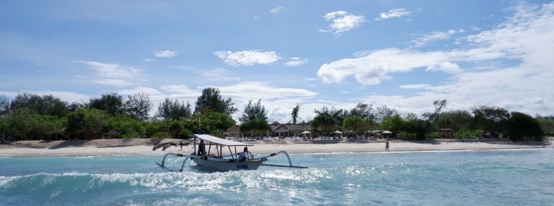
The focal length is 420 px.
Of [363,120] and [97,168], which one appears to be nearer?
[97,168]

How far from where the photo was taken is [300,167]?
82.8 feet

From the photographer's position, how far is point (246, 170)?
23726 mm

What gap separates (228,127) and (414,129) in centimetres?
3204

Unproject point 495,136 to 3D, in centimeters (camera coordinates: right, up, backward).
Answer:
(3226, -498, -6231)

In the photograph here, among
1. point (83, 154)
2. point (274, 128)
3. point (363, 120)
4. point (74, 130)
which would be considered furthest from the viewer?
point (274, 128)

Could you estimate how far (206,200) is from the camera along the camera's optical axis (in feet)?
50.0

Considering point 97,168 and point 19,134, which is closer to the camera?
point 97,168

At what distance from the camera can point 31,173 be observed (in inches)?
975

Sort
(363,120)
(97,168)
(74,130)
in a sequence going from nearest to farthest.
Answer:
(97,168), (74,130), (363,120)

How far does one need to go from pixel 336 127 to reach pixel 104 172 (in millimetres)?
46309

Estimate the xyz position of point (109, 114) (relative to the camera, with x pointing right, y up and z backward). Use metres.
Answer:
(-29.44, -1.98, -73.53)

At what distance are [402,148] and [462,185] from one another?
96.7 feet

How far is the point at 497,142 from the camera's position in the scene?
5585 cm

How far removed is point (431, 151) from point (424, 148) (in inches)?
97.3

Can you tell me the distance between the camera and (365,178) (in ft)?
69.7

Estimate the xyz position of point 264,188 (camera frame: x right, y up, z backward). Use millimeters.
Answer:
(-532, -3667, -18078)

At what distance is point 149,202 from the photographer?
48.5 feet

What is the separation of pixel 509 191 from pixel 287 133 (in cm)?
6298

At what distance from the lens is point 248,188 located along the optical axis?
17.9 metres

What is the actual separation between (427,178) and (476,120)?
47376 millimetres

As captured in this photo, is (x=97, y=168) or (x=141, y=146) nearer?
(x=97, y=168)

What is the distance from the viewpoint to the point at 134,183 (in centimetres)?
1877
